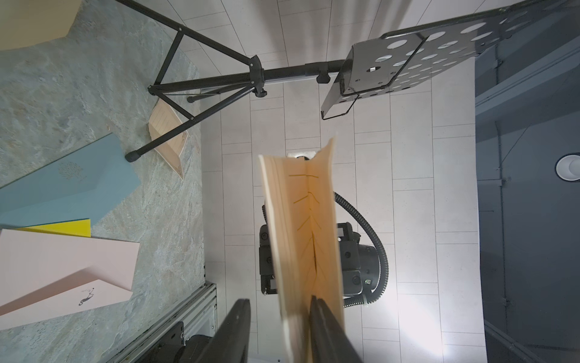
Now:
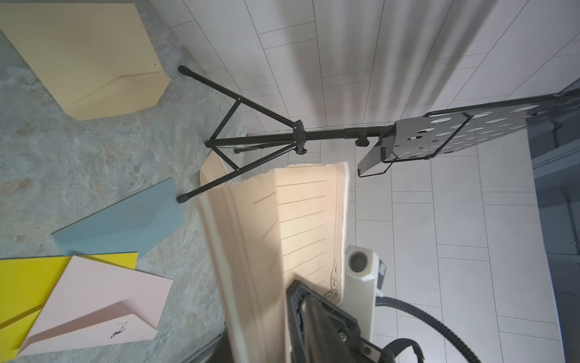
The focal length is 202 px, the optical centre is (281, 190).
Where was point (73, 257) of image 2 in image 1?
[4, 230]
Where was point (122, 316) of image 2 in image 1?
[86, 283]
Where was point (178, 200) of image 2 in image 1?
[128, 158]
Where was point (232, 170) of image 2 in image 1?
[186, 119]
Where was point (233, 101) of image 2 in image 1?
[174, 33]
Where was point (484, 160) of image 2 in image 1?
[436, 96]
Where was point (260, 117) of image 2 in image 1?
[212, 56]
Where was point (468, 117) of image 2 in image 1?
[422, 39]
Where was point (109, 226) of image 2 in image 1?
[43, 193]
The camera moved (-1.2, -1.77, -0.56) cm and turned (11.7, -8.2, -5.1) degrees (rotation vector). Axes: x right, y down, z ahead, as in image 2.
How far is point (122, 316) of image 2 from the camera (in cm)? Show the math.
Match in image 1: (86, 283)
Lens distortion: small, but non-square pixels can throw off triangulation
Depth by eye ≈ 35.2 cm
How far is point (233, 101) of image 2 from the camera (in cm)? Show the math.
Match in image 1: (174, 33)
Lens distortion: small, but non-square pixels can throw off triangulation
Depth by eye ≈ 68.5 cm
